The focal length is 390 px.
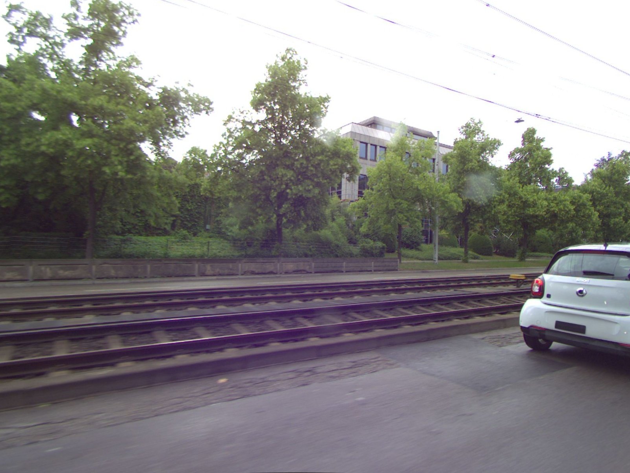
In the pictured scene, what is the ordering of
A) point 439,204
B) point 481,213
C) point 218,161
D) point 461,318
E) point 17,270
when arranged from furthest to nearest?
point 439,204 → point 481,213 → point 218,161 → point 17,270 → point 461,318

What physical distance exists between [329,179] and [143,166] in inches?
433

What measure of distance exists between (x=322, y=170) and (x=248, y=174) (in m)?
4.44

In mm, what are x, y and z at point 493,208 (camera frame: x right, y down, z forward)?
(13060, -1986, 28993)

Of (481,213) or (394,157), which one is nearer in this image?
(394,157)

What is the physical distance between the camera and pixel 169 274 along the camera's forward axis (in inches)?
677

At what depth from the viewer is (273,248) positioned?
22525 mm

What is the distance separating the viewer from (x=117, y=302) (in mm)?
8731

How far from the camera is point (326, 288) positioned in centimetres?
1038

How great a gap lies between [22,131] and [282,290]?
42.5 feet

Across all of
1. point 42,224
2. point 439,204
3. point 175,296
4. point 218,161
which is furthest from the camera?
point 439,204

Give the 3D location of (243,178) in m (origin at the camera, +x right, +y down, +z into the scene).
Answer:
(-4.08, -3.16, 21.81)

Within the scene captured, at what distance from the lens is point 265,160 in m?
21.3

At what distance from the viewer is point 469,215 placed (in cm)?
2997

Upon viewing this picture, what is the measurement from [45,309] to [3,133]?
12.0m

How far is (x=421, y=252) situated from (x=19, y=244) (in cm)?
2936

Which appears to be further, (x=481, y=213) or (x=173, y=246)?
(x=481, y=213)

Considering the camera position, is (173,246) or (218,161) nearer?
(218,161)

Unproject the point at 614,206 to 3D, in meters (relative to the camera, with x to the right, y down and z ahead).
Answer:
(31.99, -3.07, 43.00)

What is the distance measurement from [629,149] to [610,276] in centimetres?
5188

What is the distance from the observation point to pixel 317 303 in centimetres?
859

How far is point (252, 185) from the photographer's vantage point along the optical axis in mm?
21318

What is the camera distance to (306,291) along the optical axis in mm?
10080
